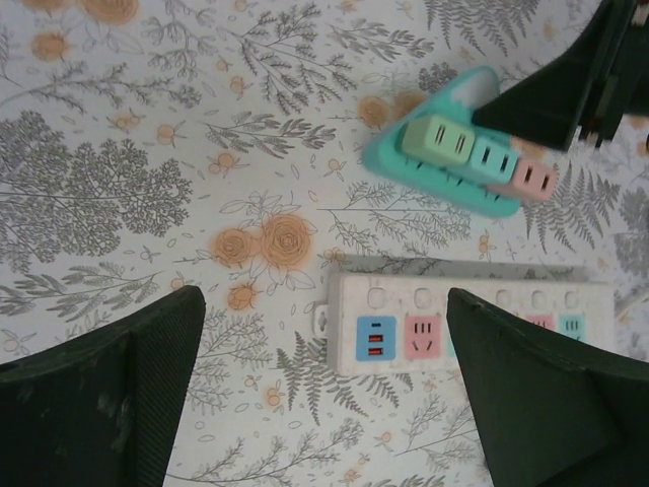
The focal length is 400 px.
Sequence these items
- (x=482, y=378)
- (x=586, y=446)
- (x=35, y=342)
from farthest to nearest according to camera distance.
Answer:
(x=35, y=342), (x=482, y=378), (x=586, y=446)

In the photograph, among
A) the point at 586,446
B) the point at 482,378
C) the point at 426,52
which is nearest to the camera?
the point at 586,446

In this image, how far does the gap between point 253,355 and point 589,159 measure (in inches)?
16.69

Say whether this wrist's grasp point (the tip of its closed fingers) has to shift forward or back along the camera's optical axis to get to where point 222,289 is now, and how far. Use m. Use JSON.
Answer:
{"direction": "forward", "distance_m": 0.153}

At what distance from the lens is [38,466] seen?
2.69 inches

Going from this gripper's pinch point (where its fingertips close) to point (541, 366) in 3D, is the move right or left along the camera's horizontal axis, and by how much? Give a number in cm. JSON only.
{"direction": "right", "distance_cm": 4.5}

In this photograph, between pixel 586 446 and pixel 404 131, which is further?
pixel 404 131

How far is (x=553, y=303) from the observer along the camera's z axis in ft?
1.217

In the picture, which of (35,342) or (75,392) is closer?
(75,392)

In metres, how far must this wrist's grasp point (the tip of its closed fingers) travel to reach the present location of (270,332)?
0.175

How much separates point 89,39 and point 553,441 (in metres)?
0.350

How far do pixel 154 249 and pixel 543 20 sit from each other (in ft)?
1.539

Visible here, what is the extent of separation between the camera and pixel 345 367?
297mm

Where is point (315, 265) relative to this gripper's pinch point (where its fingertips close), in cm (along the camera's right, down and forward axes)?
(-0.5, -0.2, 17.9)

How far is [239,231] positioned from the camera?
0.309 m

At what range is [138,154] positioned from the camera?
289mm

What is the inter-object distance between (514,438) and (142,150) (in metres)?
0.288

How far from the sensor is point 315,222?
0.330 meters

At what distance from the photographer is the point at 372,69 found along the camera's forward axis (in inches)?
14.15

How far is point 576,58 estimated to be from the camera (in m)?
0.265

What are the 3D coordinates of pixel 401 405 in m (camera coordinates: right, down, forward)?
(0.070, 0.140, 0.345)

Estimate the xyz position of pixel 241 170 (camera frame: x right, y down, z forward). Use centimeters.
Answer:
(-6.2, -5.8, 31.3)

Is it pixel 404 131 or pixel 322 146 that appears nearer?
pixel 404 131

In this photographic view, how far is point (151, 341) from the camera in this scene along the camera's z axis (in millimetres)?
105

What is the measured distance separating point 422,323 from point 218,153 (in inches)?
8.31

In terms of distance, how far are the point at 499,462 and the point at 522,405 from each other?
0.024 m

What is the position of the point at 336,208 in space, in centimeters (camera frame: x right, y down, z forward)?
(1.3, -3.0, 33.8)
